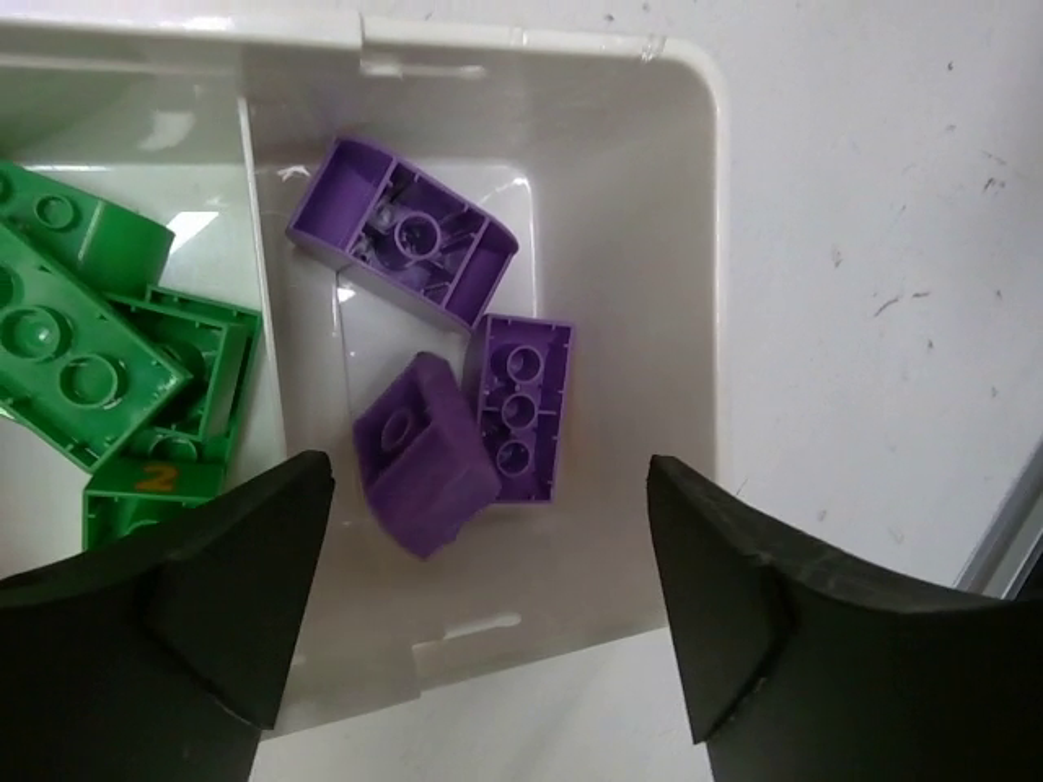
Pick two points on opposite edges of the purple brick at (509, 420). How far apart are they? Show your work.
Real size ≈ 6.3 cm
Edge pixels: (500, 501), (522, 318)
Size in pixels = √((522 − 500)² + (501 − 318)²) = 184 px
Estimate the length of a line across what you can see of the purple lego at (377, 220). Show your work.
Real size ≈ 6.1 cm
Edge pixels: (311, 181), (494, 289)
Size in pixels = √((494 − 311)² + (289 − 181)²) = 212 px
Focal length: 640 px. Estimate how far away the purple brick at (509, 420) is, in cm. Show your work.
Depth = focal length × real size ÷ size in pixels = 640 × 6.3 ÷ 184 = 21.9 cm
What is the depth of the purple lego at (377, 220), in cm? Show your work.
Depth = focal length × real size ÷ size in pixels = 640 × 6.1 ÷ 212 = 18.4 cm
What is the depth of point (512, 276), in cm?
23.2
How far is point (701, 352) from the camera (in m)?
0.165
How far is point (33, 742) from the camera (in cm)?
6.3
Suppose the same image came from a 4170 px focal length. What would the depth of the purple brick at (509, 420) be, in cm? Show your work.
Depth = focal length × real size ÷ size in pixels = 4170 × 6.3 ÷ 184 = 142.8 cm
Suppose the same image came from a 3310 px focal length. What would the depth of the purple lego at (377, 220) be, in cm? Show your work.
Depth = focal length × real size ÷ size in pixels = 3310 × 6.1 ÷ 212 = 95.2 cm
